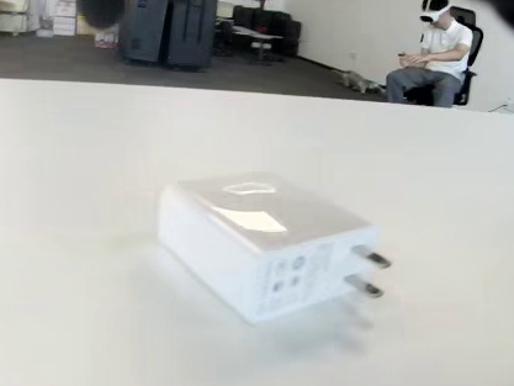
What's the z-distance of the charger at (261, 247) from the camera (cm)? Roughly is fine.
16
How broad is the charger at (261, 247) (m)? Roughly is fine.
0.08
